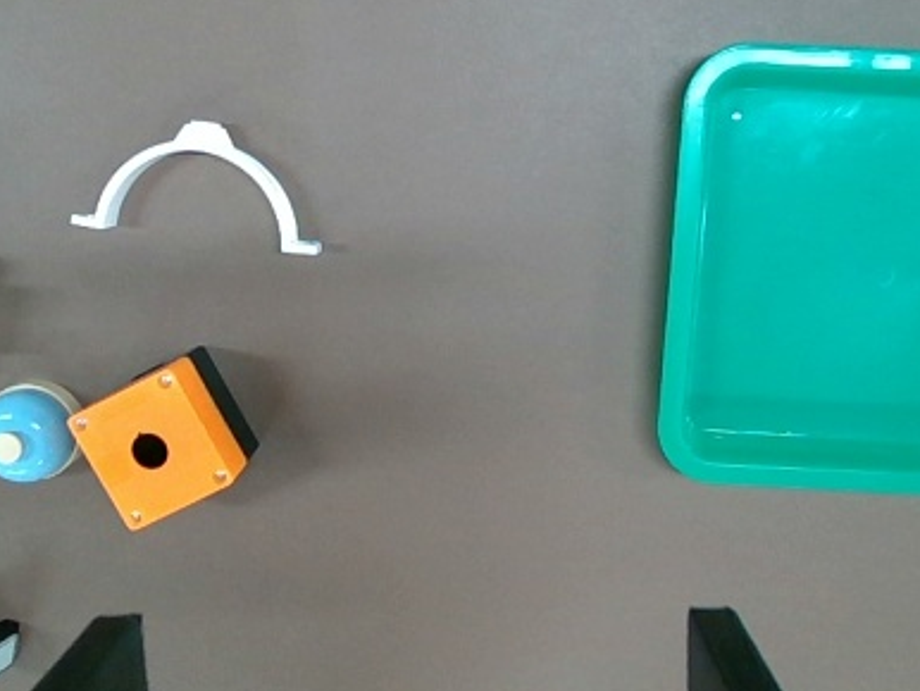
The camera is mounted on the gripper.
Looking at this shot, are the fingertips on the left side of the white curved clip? No.
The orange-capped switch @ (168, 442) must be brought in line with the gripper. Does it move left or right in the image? Right.
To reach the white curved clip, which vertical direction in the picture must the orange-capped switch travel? Up.
